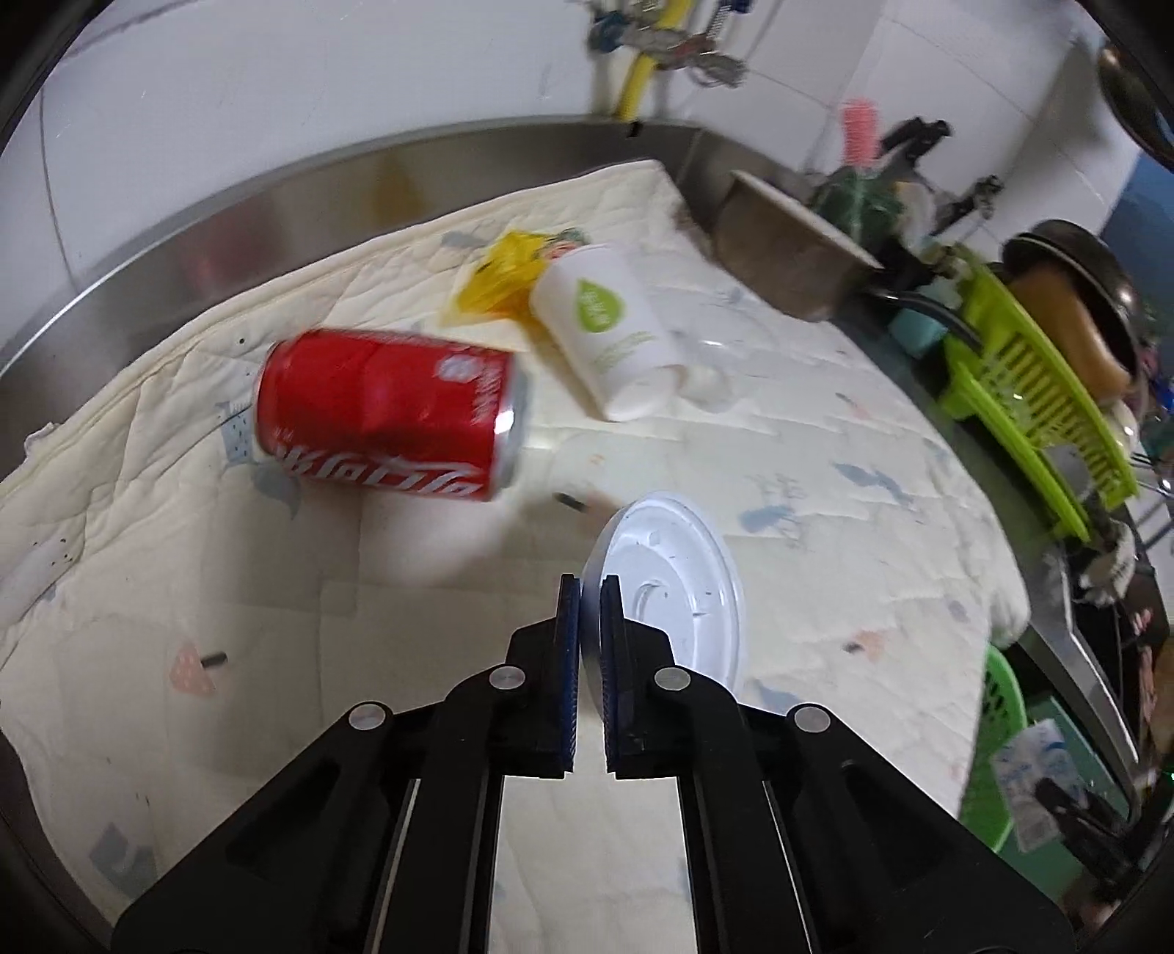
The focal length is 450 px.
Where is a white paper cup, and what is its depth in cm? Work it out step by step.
Location: (588, 299)
Edges: (568, 361), (650, 304)
Apparent span = √((650 - 568)² + (361 - 304)²) = 100 px
Actual span ≈ 5.3 cm
Depth = focal length · actual span / apparent span = 450 · 5.3 / 100 = 23.9 cm
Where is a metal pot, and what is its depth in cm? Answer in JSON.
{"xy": [772, 243], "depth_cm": 35.7}
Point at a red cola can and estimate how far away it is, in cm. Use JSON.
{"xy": [365, 409], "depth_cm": 14.8}
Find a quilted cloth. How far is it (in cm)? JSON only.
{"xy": [299, 610], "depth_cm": 15.0}
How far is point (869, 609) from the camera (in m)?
0.226
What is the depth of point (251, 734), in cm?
11.4
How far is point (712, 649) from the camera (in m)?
0.156
